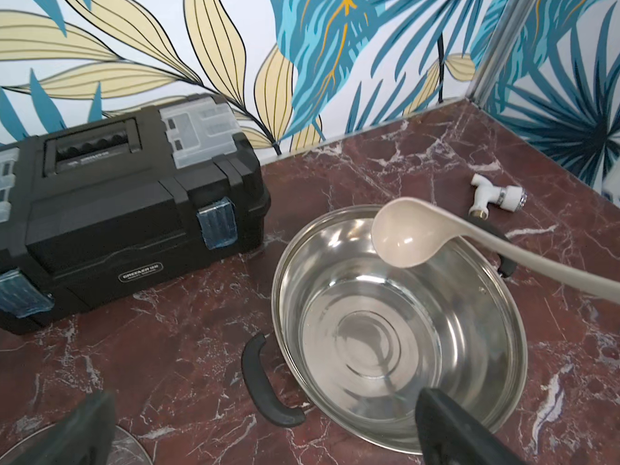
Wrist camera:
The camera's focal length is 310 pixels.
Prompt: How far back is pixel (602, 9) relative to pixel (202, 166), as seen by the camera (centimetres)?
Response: 24.4

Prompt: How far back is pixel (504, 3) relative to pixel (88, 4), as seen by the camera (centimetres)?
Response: 35.1

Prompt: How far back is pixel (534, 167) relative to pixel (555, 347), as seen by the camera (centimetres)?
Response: 21.1

